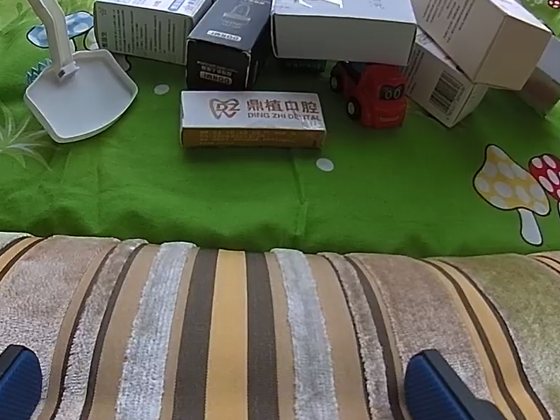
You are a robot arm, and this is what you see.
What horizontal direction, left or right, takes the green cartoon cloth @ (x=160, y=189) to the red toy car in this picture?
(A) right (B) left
A
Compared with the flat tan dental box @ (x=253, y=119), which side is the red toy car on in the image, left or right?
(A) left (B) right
B
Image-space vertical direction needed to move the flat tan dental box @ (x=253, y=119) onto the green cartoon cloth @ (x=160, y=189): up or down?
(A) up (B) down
B
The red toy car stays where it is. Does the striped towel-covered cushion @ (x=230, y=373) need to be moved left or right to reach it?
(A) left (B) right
B
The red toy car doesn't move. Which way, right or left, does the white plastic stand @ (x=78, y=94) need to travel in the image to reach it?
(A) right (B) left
A
